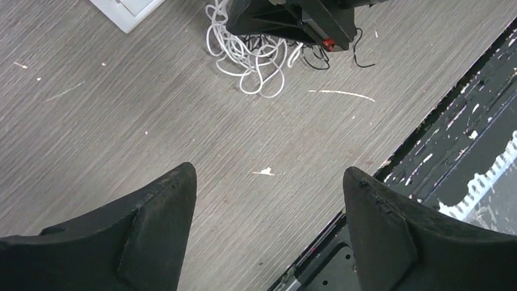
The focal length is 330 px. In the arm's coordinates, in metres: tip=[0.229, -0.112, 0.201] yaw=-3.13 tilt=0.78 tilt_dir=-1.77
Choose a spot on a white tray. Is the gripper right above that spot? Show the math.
White tray: pixel (129, 2)
Where the gripper would land: (232, 127)
Error right in the picture ≈ -0.086 m
Error up in the picture ≈ 0.107 m
Picture right, in the arm's axes = (cos(yaw), sin(yaw)) = (cos(-3.13), sin(-3.13)) = (-1.000, -0.012)
Picture up, in the arm's axes = (-sin(yaw), cos(yaw)) = (0.012, -1.000)
Move = error right × picture right + error up × picture up = -0.086 × (-1.000, -0.012) + 0.107 × (0.012, -1.000) = (0.087, -0.106) m
Target = tip + move = (0.229, -0.112) + (0.087, -0.106) = (0.316, -0.218) m
Distance to move = √(0.087² + (-0.106)²) = 0.137 m
Lined up (within 0.02 m)? 0.137 ≥ 0.02, so no
